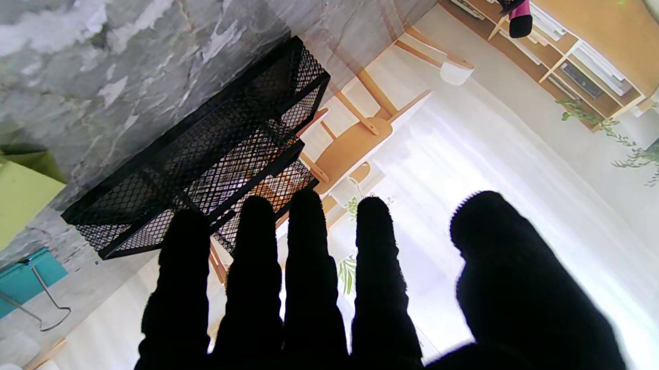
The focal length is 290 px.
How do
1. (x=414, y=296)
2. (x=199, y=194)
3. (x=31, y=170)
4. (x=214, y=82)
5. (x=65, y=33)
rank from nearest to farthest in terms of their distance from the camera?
(x=65, y=33)
(x=31, y=170)
(x=214, y=82)
(x=199, y=194)
(x=414, y=296)

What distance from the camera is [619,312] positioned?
436mm

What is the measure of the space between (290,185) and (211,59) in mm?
124

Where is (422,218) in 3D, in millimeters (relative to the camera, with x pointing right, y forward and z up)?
(150, 473, -54)

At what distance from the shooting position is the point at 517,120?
0.485 metres

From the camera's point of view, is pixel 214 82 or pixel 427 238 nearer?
pixel 214 82

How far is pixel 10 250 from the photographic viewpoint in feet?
0.544

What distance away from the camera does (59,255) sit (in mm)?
223

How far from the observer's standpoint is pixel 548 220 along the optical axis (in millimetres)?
462

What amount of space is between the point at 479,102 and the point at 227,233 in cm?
46.0

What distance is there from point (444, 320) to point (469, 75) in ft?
1.334

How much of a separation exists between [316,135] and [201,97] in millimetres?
336

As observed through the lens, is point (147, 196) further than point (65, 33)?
Yes

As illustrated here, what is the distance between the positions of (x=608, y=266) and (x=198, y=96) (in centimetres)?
60.1

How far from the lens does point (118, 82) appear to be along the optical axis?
0.422 feet

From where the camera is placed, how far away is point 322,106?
1.715ft

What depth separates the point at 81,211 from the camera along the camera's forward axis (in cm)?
17.8

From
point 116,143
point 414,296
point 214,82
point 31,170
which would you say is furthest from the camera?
point 414,296

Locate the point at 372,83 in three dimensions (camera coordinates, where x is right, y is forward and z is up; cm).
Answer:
(7.7, 52.2, 18.2)

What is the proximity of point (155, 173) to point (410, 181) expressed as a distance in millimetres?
383

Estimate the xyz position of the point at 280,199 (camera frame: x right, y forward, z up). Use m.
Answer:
(-0.044, 0.257, -0.013)

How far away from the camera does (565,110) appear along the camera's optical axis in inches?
19.00
